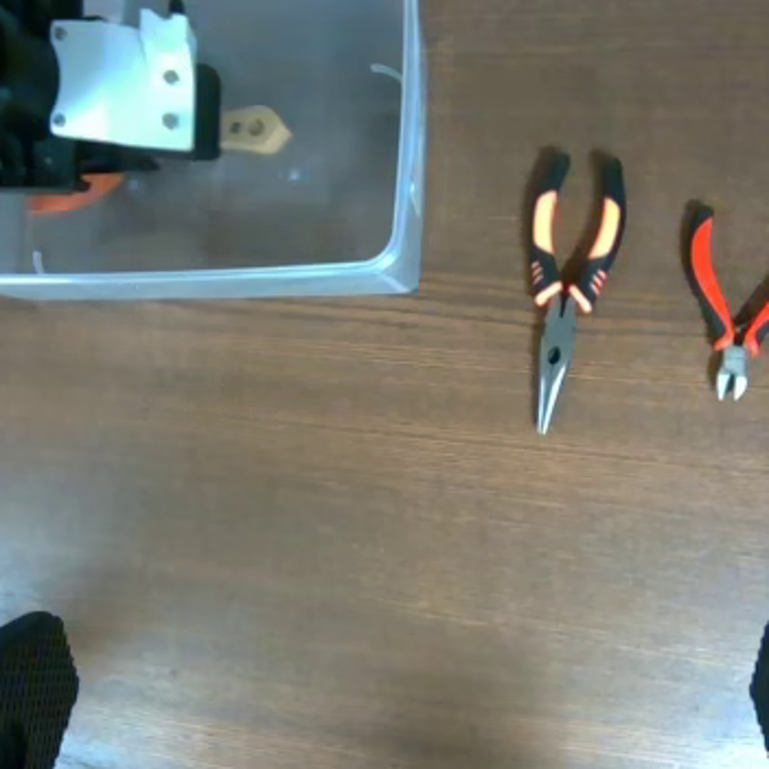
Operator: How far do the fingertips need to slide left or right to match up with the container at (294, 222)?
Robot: Left 3.2 inches.
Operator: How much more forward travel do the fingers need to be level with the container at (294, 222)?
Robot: 15.8 inches.
